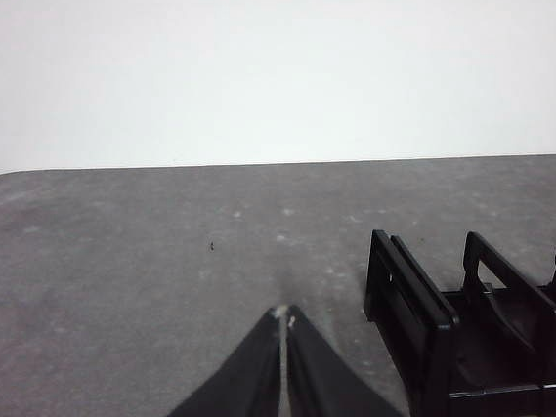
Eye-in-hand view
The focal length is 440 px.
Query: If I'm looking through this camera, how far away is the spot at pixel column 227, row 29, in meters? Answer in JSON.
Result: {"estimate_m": 0.664}
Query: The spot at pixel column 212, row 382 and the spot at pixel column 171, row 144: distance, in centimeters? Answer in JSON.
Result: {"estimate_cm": 67.7}
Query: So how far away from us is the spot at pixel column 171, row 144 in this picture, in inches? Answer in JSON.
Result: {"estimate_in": 28.6}
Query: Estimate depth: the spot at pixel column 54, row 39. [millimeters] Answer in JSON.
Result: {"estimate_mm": 651}
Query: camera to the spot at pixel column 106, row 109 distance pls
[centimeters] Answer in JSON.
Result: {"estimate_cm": 69.6}
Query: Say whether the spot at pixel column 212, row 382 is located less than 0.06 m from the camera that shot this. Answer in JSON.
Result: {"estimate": false}
